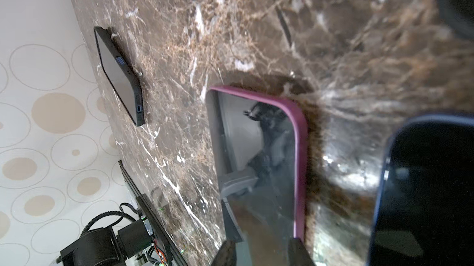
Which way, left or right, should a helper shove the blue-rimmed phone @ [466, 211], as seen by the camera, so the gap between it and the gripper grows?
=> right
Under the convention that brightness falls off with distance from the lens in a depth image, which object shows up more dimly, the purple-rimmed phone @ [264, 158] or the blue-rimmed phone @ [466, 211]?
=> the purple-rimmed phone
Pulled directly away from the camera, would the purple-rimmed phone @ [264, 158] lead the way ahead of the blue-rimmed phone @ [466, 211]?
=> yes
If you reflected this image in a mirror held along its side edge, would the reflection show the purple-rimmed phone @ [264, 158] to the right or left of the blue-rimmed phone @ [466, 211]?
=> right
